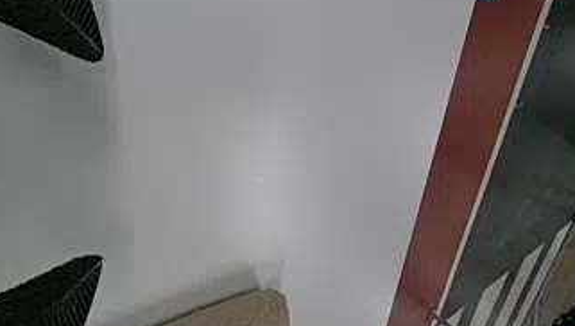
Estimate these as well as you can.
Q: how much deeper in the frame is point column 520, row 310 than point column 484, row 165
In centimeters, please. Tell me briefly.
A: 265.9 cm, approximately.
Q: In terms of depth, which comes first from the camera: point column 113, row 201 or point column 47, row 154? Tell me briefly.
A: It looks like point column 47, row 154 is nearer.
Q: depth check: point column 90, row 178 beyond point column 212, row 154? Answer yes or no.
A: no
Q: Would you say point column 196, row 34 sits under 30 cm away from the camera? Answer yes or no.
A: yes
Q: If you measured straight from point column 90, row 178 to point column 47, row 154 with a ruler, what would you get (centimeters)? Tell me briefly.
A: Somewhere around 2.6 cm.
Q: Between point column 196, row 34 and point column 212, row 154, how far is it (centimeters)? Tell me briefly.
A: They're about 7.7 cm apart.
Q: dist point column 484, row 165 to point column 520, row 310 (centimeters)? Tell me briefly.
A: I'd say 373.9 cm.
